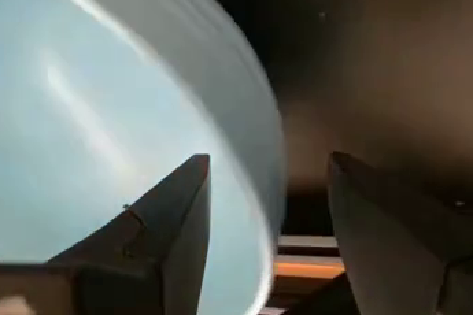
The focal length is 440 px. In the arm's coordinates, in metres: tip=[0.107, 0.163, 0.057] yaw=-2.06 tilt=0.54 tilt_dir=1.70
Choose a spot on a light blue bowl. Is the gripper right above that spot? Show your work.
Light blue bowl: at (41, 66)
Where the gripper would land: (341, 39)
Error right in the picture ≈ -0.105 m
Error up in the picture ≈ -0.016 m
Picture right, in the arm's axes = (cos(yaw), sin(yaw)) = (cos(-2.06), sin(-2.06)) = (-0.470, -0.883)
Picture up, in the arm's axes = (-sin(yaw), cos(yaw)) = (0.883, -0.470)
Move = error right * picture right + error up * picture up = -0.105 * (-0.470, -0.883) + (-0.016) * (0.883, -0.470) = (0.035, 0.100) m
Goal = tip + move = (0.107, 0.163) + (0.035, 0.100) = (0.142, 0.263) m
Length of the move = sqrt(0.035^2 + 0.100^2) = 0.106 m
Lined up (within 0.02 m)? 0.106 >= 0.02, so no
